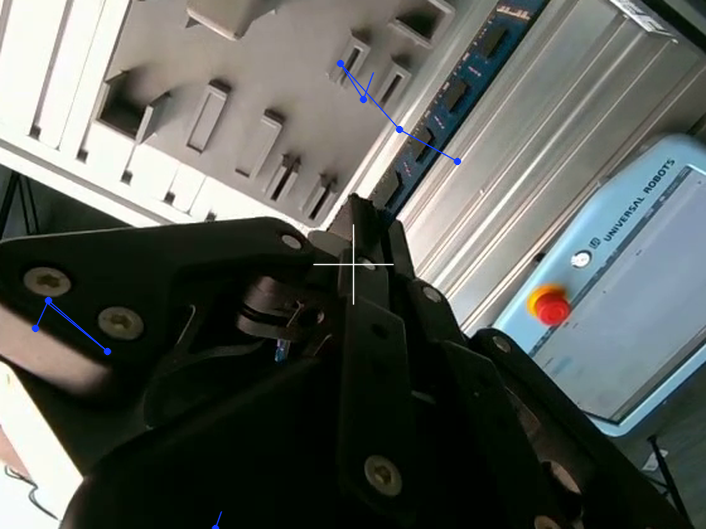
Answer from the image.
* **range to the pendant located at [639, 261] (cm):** 45.4
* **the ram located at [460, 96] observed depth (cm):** 15.3
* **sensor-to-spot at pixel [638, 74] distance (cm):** 40.4
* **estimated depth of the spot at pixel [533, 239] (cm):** 47.5
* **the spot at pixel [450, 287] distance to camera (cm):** 50.0
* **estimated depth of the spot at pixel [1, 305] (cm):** 6.7
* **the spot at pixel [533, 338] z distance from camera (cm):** 48.5
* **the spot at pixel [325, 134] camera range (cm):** 41.0
